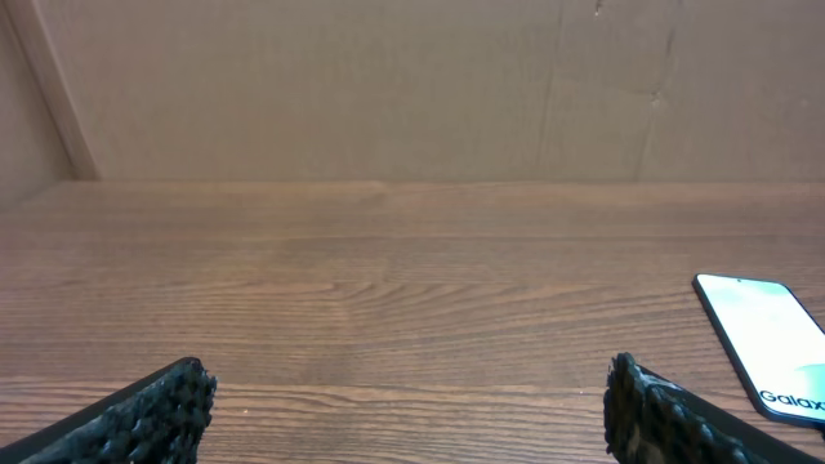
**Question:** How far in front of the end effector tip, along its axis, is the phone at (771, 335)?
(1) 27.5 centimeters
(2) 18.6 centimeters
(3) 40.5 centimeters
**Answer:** (2)

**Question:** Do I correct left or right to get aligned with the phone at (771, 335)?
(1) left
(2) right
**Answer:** (2)

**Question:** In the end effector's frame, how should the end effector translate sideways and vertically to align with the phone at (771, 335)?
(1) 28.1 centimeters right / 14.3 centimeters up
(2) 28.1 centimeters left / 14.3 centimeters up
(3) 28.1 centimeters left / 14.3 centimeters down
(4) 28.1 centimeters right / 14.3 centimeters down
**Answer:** (4)

